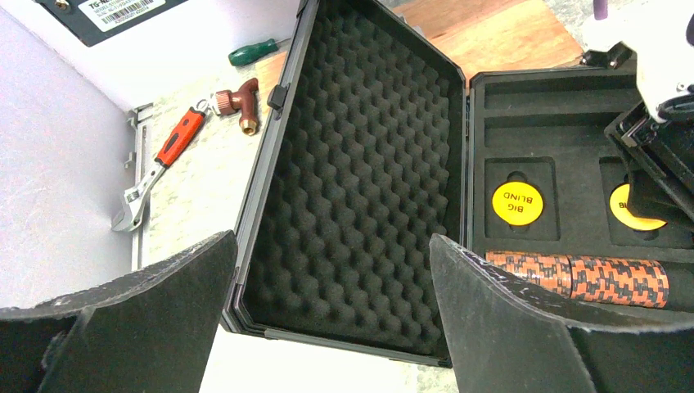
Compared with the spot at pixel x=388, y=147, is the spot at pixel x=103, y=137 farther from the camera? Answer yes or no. Yes.
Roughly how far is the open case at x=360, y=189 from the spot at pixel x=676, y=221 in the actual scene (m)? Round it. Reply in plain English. Straight-line distance, the open case at x=360, y=189 to the spot at pixel x=676, y=221: 0.28 m.
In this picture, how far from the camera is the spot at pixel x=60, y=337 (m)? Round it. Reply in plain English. From the viewpoint of this photo, the spot at pixel x=60, y=337 is 0.06 m away.
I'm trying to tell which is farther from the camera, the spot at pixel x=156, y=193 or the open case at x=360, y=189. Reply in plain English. When the spot at pixel x=156, y=193 and the open case at x=360, y=189 are compared by camera distance, the farther is the spot at pixel x=156, y=193.
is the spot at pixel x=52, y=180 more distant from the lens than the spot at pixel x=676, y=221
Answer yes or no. Yes.
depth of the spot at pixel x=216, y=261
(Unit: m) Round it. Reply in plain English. The depth at the spot at pixel x=216, y=261 is 0.13 m.
